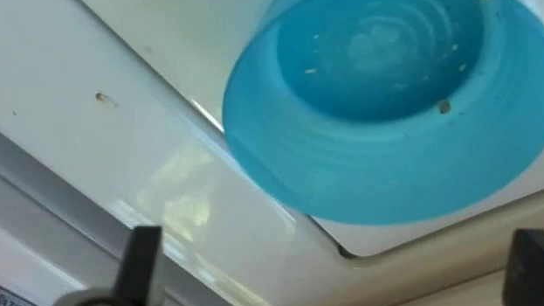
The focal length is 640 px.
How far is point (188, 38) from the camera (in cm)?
27.1
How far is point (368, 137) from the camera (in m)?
0.297
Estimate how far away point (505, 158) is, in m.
0.267
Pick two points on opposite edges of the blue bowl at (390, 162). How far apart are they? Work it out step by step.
Real size ≈ 11.9 cm
Edge pixels: (280, 13), (509, 182)
Size in pixels = √((509 - 280)² + (182 - 13)²) = 285 px
